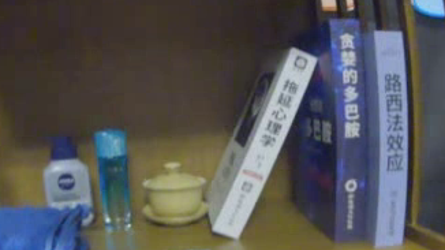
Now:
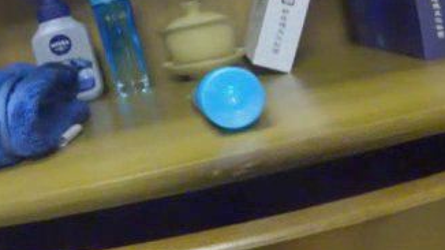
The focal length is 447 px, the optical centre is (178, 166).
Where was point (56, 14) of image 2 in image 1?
[66, 155]
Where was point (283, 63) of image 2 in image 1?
[234, 232]
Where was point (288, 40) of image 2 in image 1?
[241, 216]
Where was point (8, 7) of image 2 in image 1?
[24, 132]
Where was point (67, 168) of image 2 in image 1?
out of view
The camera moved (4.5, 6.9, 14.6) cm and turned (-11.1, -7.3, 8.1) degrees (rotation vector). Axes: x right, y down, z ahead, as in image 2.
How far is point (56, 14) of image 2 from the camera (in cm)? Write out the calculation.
Same point in image 1: (66, 155)
Lens distortion: too large to triangulate
Depth ~ 42.7 cm
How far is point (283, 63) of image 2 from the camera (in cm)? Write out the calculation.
Same point in image 1: (234, 232)
Lens distortion: too large to triangulate
Depth ~ 35.1 cm
